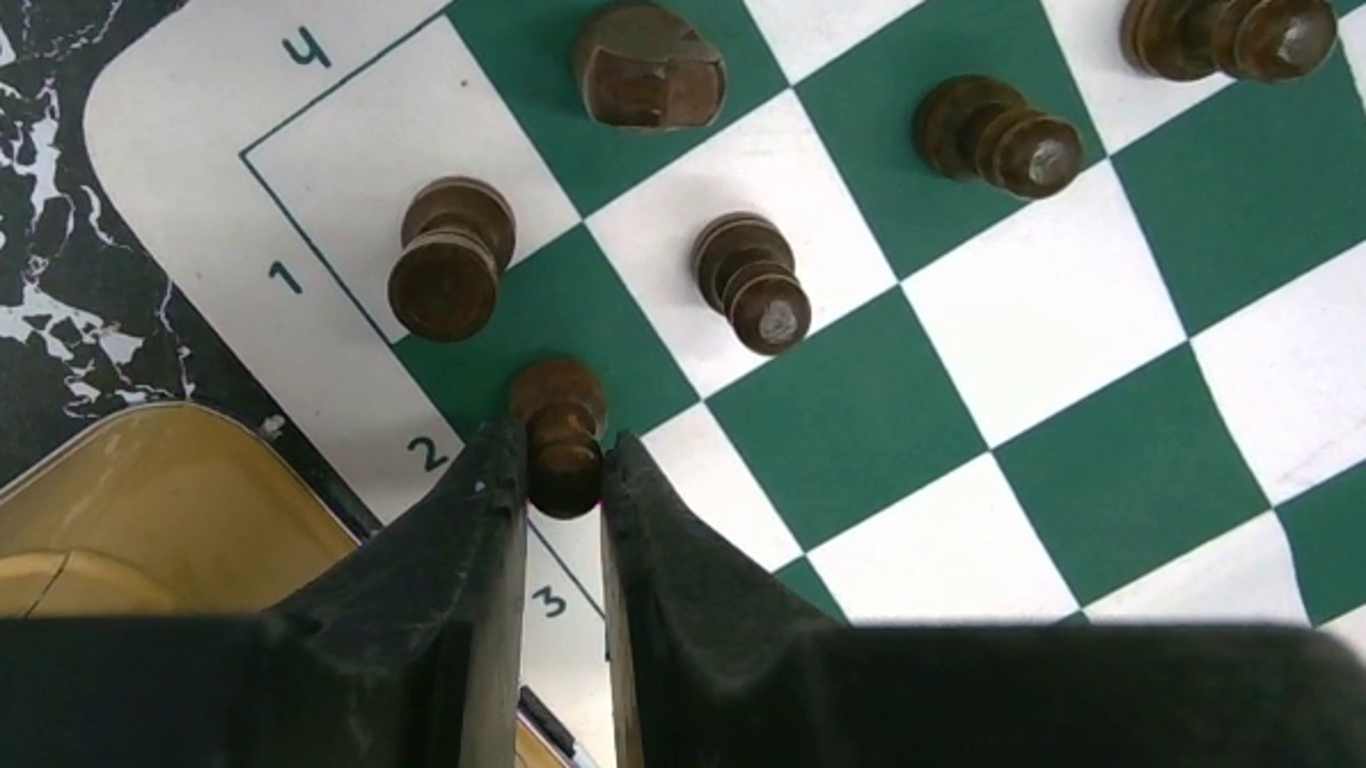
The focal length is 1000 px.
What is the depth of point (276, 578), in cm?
14.4
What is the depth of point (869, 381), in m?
0.165
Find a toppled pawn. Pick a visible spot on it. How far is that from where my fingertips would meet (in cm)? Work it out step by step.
Where the fingertips would meet: pixel (562, 448), depth ≈ 14.9 cm
Toppled pawn: pixel (457, 228), depth ≈ 13.4 cm
Forward = object depth - fingertip depth = 13.4 - 14.9 = -1.5 cm
Right of the fingertips ≈ -1.4 cm
Down from the fingertips ≈ -3.1 cm
Straight-line distance = √(forward² + right² + down²) = √((-1.5)² + (-1.4)² + (-3.1)²) = 3.7 cm
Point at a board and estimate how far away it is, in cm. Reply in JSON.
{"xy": [1172, 395], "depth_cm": 16.8}
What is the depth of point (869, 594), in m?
0.180
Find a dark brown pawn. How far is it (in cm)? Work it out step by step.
Location: (1206, 24)
Edges: (1124, 25), (1335, 25)
Span in the image = 1335 - 1124 = 211 px
Physical span ≈ 2.7 cm
Distance = focal length × physical span / span in the image = 1000 × 2.7 / 211 = 12.8 cm
